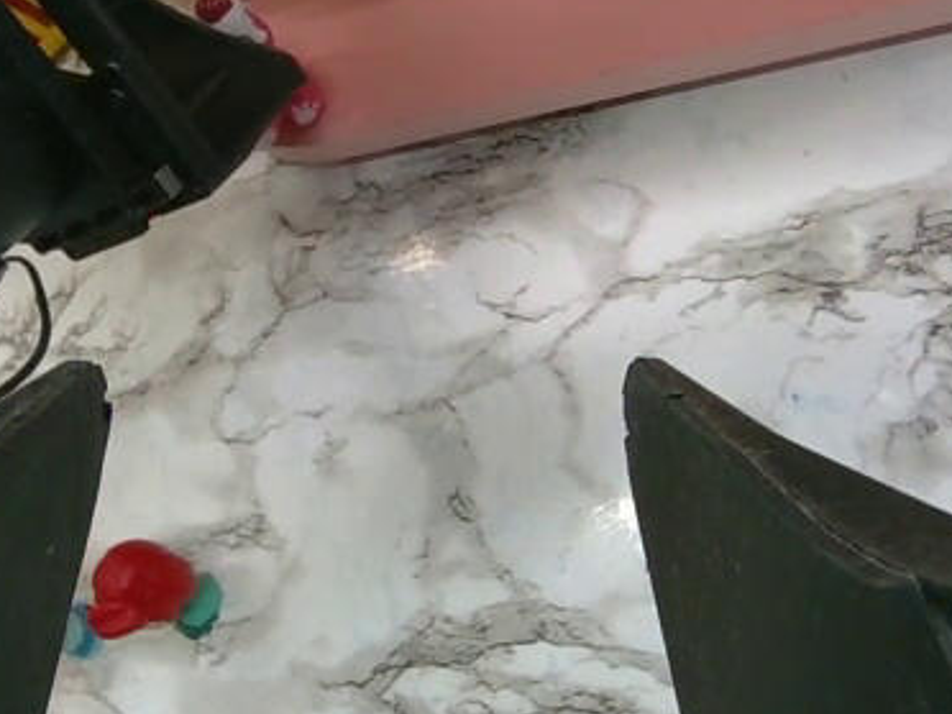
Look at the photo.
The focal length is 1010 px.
Q1. Quick one: is the marble at [932, 252] leftward of the tool tip? Return a boolean.
A1. false

Q2. Distance from the jaw tips to the marble at [932, 252] along the approach axis? Give it in millimeters. A rough figure will do.
A2. 106

